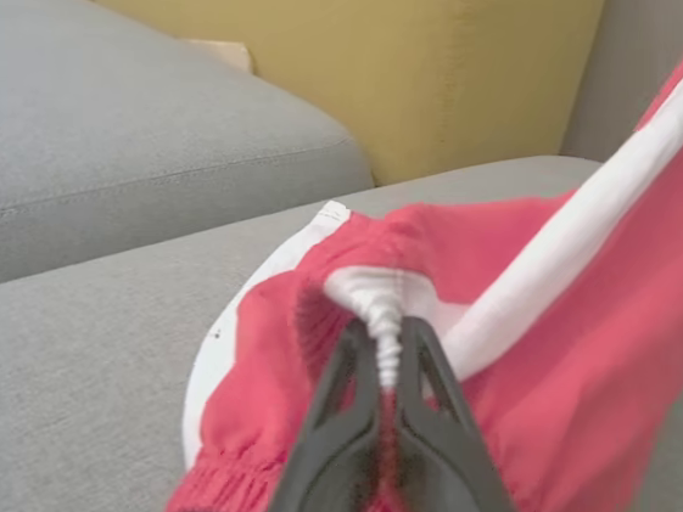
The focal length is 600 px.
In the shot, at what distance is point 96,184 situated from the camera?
0.539m

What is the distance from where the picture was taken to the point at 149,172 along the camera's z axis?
1.861ft

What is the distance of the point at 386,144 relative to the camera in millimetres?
770

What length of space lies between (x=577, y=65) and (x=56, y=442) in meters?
0.798

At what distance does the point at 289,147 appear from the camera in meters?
0.667

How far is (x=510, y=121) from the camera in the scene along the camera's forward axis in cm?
76.8

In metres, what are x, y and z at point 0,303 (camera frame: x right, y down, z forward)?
(-0.177, 0.025, 0.319)

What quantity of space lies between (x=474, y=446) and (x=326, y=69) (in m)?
0.797

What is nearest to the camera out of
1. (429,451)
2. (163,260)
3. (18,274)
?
(429,451)

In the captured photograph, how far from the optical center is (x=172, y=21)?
114.3 cm

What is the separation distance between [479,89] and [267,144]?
0.857 ft

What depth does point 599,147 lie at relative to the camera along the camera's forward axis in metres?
0.862

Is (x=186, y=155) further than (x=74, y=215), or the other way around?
(x=186, y=155)

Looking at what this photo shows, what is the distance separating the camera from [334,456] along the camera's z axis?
75 mm

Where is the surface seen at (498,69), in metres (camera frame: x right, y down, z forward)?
(0.188, -0.222, 0.708)

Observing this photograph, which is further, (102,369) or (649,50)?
(649,50)

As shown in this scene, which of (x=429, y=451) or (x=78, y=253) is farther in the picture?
(x=78, y=253)

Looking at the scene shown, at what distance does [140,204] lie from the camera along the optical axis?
1.823 feet

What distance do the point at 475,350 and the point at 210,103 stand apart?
24.13 inches

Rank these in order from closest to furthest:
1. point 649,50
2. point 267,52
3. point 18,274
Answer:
point 18,274 → point 649,50 → point 267,52

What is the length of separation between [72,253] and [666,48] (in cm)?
75.2

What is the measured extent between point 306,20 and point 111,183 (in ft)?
1.374

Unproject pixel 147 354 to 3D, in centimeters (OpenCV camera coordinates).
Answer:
(-8.8, 4.5, 27.6)
